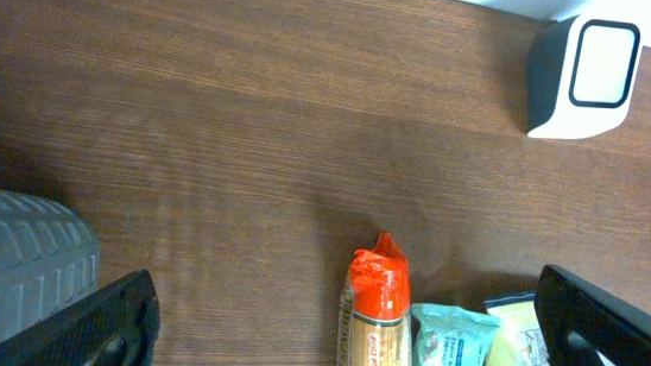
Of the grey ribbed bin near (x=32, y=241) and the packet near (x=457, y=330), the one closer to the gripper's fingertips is the grey ribbed bin.
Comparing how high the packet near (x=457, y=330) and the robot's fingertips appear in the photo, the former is lower.
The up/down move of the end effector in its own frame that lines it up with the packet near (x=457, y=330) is 243 mm down.
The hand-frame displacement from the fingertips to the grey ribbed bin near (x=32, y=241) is 192 mm to the left, 78 mm down and 113 mm forward.
